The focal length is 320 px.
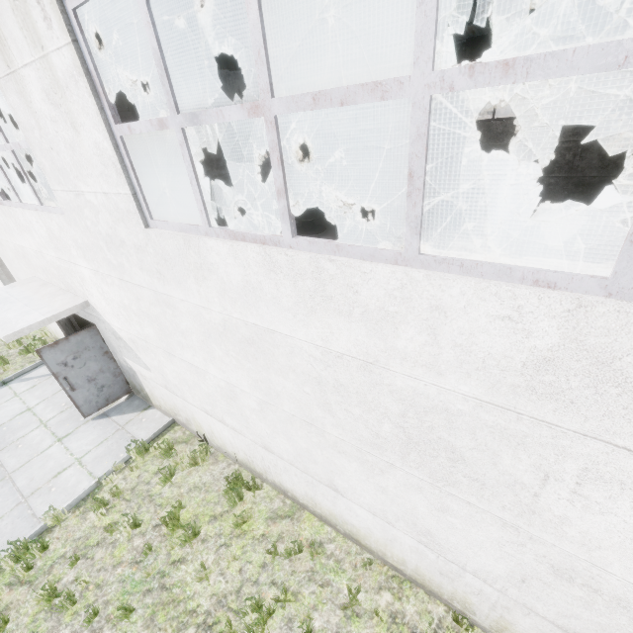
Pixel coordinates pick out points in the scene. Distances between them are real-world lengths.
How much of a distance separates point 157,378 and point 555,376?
6855 millimetres

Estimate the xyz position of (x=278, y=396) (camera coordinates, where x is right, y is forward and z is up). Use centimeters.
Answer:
(-50, 412, -104)

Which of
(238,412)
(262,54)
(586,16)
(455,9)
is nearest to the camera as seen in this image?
(262,54)

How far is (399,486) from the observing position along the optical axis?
3.57m

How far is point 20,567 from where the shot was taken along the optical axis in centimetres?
515

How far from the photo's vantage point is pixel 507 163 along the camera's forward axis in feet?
48.0

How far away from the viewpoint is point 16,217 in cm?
674

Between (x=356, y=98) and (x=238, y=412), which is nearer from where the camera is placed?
(x=356, y=98)

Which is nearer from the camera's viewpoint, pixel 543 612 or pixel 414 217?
pixel 414 217

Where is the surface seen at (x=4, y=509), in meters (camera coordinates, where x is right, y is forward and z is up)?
(-6.11, 6.20, -3.78)

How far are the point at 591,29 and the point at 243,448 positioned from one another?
17876 mm

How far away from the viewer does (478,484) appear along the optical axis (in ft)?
9.32

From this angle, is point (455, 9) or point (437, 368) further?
point (455, 9)

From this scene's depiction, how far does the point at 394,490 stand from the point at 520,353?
8.04 feet

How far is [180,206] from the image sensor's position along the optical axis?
1391 centimetres

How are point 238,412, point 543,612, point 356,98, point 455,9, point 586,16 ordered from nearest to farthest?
1. point 356,98
2. point 543,612
3. point 238,412
4. point 455,9
5. point 586,16

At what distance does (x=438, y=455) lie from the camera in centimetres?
295

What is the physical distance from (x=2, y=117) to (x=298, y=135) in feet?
45.0

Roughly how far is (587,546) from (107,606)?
6.27 meters

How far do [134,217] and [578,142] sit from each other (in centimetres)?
1691

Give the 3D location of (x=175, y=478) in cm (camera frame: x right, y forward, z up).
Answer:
(-285, 640, -327)

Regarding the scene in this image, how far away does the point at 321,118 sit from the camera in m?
18.5

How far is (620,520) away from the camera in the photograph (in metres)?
2.22
